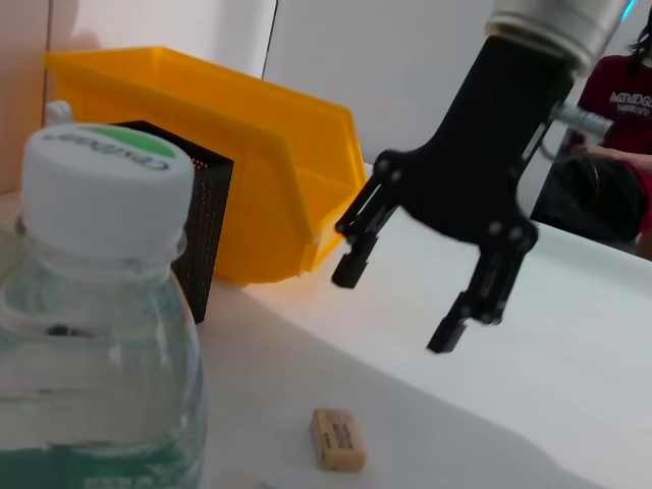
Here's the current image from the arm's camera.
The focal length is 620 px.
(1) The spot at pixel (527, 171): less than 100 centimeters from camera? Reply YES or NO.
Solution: YES
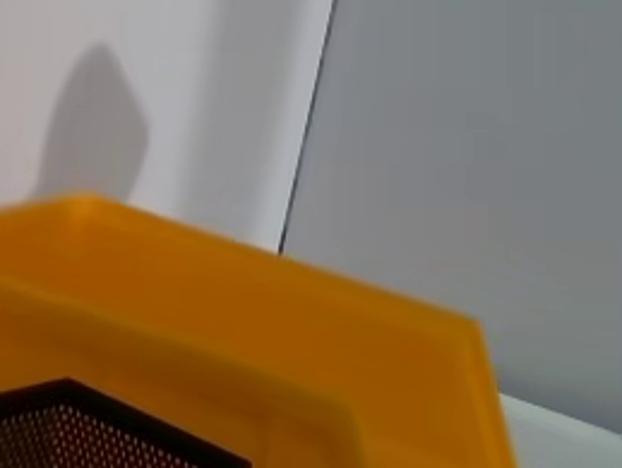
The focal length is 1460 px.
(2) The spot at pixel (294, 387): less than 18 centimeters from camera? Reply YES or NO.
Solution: NO
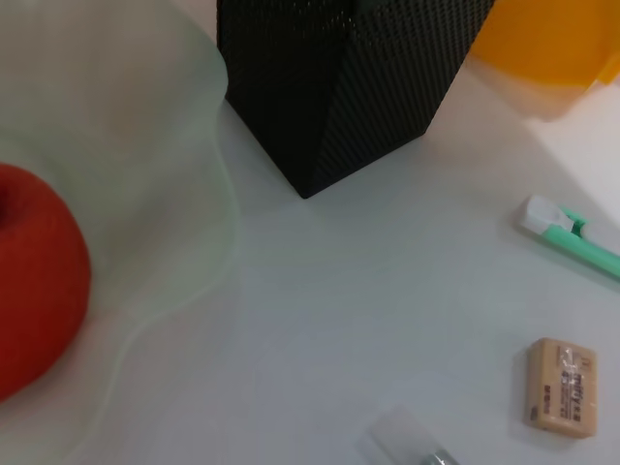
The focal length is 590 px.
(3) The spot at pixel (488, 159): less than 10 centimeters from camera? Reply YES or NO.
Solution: NO
